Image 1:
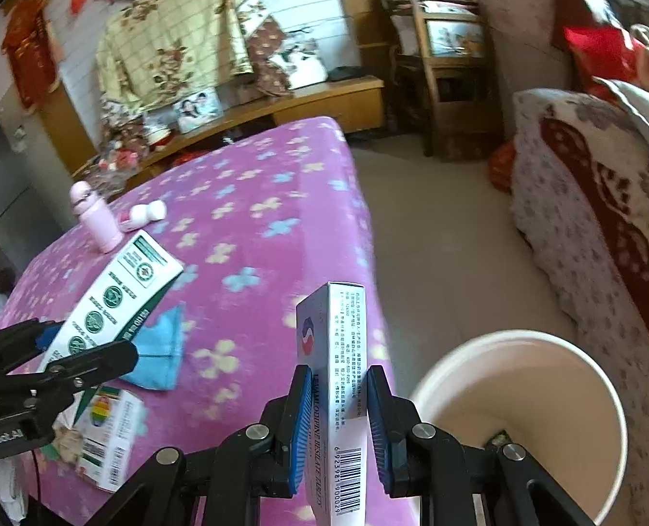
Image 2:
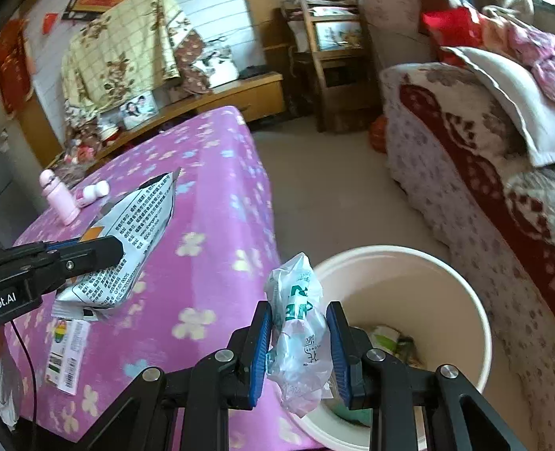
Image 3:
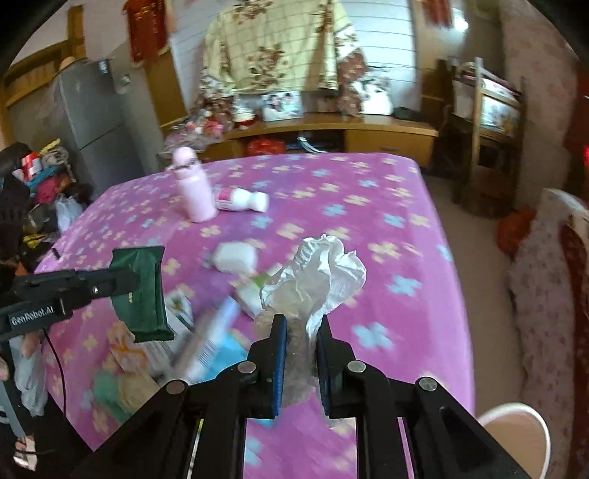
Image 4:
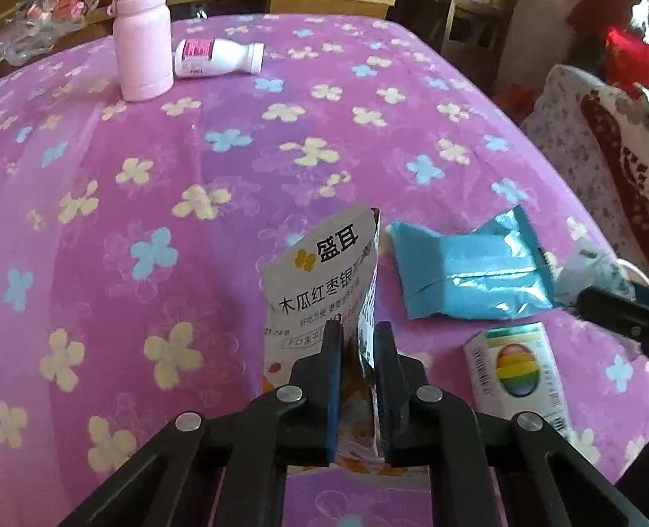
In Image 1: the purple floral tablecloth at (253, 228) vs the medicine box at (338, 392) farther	The purple floral tablecloth.
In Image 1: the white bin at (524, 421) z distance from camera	34.9 centimeters.
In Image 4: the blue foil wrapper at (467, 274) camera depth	19.5 centimeters.
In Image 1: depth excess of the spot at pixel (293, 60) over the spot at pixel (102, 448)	117.9 centimeters.
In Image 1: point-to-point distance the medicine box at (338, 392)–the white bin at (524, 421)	44.8 centimeters.
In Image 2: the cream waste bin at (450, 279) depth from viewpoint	25.0 centimeters.
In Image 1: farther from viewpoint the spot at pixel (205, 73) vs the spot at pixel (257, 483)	The spot at pixel (205, 73).
